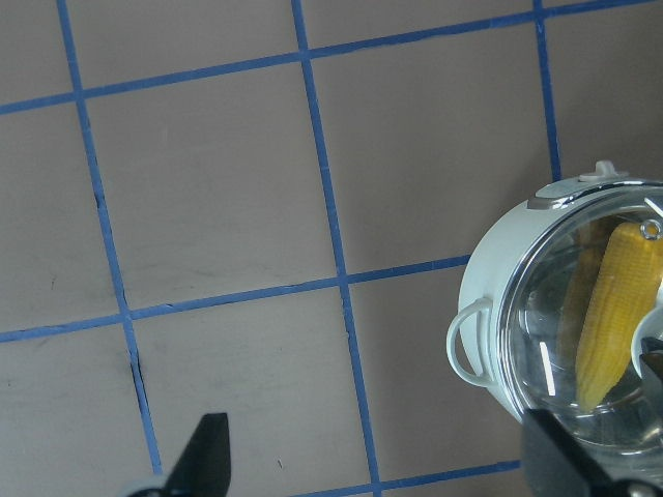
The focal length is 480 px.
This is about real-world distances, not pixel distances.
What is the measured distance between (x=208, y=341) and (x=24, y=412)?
227 mm

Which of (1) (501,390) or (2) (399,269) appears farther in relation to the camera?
(2) (399,269)

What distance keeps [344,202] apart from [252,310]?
154 millimetres

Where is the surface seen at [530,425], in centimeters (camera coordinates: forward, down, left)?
(13.8, 5.1, -5.6)

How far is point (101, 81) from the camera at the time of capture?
501 millimetres

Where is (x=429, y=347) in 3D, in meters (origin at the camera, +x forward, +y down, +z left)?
(0.526, 0.110, -0.102)

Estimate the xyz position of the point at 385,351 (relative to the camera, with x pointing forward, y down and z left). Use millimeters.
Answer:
(527, 114, -55)

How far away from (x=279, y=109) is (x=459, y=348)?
32.2 centimetres

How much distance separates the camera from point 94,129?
1.660ft

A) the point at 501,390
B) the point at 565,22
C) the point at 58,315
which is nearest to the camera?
the point at 501,390

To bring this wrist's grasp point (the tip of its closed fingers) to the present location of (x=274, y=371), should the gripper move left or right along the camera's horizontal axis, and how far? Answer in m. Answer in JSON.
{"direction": "left", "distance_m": 0.081}

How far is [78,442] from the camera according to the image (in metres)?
0.540

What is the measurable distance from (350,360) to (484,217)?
0.696 ft

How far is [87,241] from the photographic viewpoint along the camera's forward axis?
51.8cm

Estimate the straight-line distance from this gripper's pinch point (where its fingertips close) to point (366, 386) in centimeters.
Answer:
38.3

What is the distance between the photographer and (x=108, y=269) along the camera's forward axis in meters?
0.520

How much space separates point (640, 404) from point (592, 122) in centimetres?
28.4

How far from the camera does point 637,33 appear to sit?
0.491 meters

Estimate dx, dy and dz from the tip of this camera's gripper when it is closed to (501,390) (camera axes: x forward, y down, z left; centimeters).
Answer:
(24.5, 6.3, -12.8)

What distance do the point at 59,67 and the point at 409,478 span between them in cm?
58.6

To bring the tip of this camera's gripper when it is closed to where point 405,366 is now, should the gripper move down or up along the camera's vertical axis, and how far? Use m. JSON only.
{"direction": "down", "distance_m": 0.072}

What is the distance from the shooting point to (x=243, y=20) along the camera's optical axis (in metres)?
0.494

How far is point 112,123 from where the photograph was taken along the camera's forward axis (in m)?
0.505

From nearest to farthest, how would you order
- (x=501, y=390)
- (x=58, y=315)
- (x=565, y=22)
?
(x=501, y=390) → (x=565, y=22) → (x=58, y=315)

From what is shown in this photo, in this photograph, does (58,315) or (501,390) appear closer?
(501,390)

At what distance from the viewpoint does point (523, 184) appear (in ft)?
1.665

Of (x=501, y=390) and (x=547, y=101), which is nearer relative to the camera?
(x=501, y=390)
